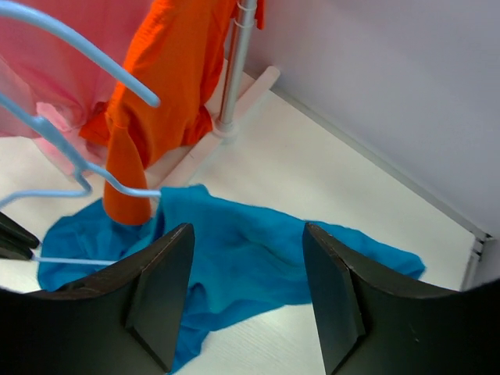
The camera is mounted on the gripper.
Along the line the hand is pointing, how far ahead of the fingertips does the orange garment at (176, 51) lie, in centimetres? 20.8 cm.
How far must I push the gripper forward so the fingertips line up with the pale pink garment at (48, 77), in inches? 10.7 in.
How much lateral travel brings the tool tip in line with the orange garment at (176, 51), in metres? 0.070 m to the left.
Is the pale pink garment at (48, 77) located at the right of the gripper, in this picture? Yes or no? No.
